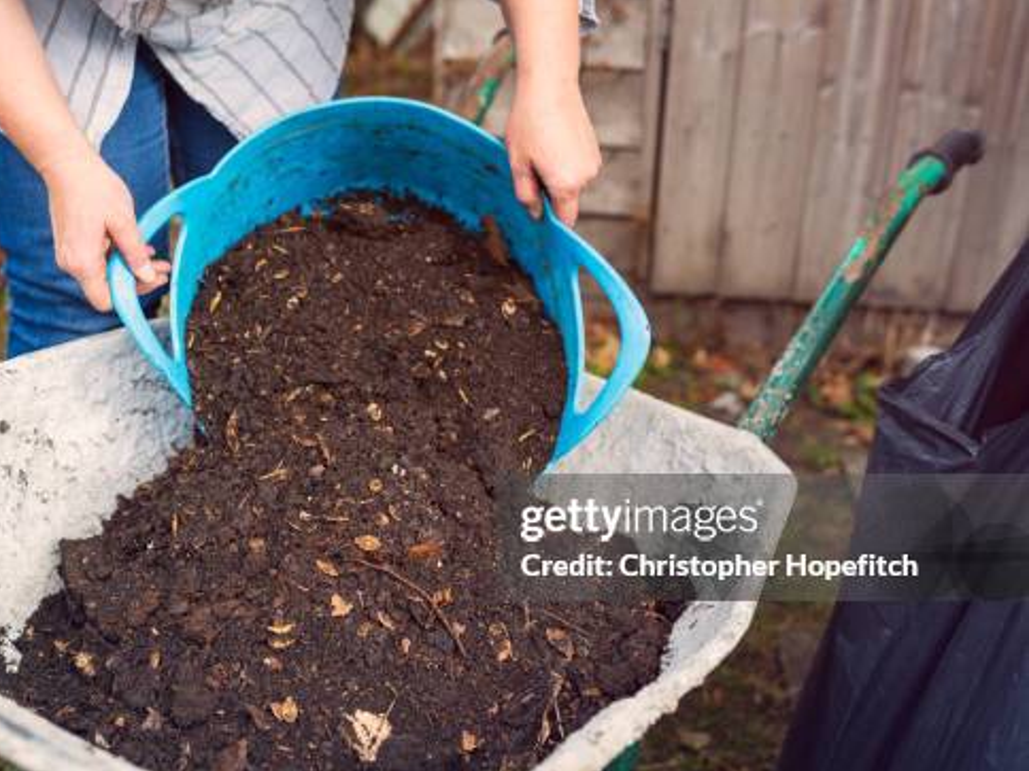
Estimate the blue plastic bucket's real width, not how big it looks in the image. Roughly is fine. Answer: 34 centimetres
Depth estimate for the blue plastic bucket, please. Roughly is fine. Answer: 152 centimetres
